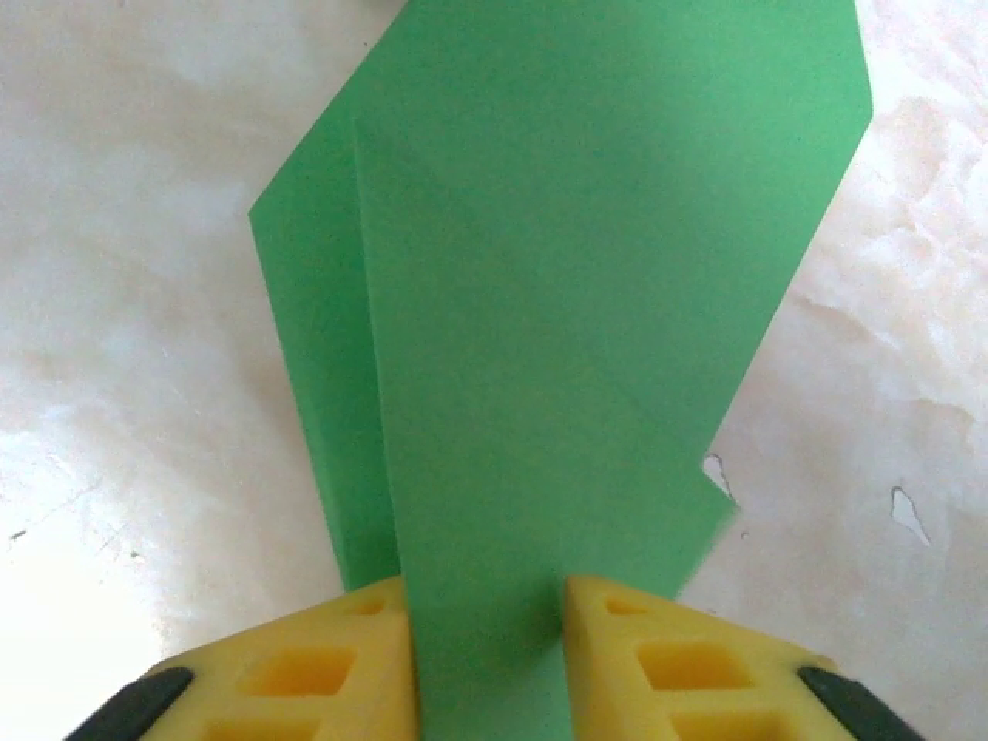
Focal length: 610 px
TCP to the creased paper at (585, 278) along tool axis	4.3 centimetres.
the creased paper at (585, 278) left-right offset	1.7 centimetres to the right.
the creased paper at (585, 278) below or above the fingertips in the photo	Above.
